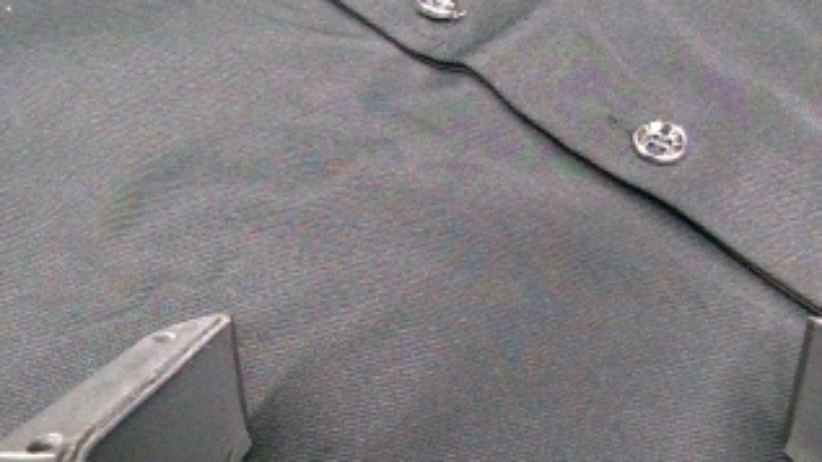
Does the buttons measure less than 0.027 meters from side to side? yes
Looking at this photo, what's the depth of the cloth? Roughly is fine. 0.11 meters
